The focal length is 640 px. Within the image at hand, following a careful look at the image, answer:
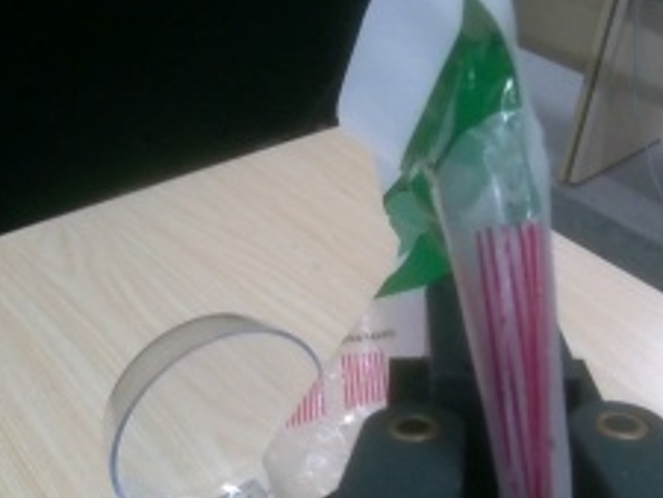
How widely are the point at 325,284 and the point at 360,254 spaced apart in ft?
0.15

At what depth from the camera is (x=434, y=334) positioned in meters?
0.09

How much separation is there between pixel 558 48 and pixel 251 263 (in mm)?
1458

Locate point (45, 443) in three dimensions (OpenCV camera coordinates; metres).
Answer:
(-0.163, 0.113, 0.386)

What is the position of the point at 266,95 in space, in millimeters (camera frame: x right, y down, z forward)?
(-83, -206, 892)

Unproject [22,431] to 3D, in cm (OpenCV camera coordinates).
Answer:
(-17.8, 10.7, 39.3)

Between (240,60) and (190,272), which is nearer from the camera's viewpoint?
(190,272)

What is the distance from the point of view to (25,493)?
1.183 feet

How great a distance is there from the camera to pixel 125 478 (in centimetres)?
20.9

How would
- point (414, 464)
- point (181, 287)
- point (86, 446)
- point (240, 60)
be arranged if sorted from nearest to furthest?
point (414, 464) < point (86, 446) < point (181, 287) < point (240, 60)

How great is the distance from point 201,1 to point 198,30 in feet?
0.11

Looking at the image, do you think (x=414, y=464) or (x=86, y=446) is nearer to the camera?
(x=414, y=464)

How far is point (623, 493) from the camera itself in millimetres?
58

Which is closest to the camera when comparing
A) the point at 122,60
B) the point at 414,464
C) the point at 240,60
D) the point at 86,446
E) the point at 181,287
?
the point at 414,464

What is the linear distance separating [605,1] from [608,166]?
1.708ft

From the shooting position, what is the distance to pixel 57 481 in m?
0.37

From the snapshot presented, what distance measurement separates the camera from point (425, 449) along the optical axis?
69mm

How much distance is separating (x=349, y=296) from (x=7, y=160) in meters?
0.42

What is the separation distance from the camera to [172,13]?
2.483 ft

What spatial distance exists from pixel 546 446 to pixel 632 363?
1.370 ft

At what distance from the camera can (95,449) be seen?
0.38 metres

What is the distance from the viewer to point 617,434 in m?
0.07
